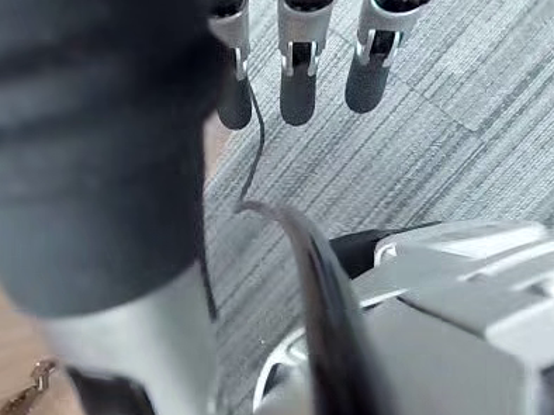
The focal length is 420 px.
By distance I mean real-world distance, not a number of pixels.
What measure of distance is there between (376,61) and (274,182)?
18.30 inches

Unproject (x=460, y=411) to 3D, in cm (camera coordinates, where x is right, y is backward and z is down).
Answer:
(4.3, -10.2, 4.8)

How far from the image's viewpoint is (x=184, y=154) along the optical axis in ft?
0.21

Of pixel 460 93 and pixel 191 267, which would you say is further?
pixel 460 93

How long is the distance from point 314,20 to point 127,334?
0.346 ft

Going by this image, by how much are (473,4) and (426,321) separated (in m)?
0.56

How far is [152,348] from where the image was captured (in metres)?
0.08

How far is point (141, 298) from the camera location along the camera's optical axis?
7.3 cm

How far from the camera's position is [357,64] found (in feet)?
0.57

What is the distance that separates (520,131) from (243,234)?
38.8 cm

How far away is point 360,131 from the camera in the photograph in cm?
60.1

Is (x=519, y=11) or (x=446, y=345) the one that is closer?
(x=446, y=345)

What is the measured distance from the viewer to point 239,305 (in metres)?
0.63

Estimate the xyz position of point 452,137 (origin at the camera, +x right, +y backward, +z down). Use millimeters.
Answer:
(226, -569, -91)

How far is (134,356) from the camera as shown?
3.03 inches

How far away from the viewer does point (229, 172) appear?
650 mm

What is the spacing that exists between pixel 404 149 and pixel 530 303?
1.584 ft

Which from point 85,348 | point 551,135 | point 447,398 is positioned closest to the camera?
point 85,348

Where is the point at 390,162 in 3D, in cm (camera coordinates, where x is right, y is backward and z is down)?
(15.2, -58.9, -6.1)

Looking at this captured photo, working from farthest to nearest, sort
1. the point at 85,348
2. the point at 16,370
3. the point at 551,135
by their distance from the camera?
1. the point at 551,135
2. the point at 16,370
3. the point at 85,348

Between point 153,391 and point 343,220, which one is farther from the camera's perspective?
point 343,220

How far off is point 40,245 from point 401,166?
568 mm

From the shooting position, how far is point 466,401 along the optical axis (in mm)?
104
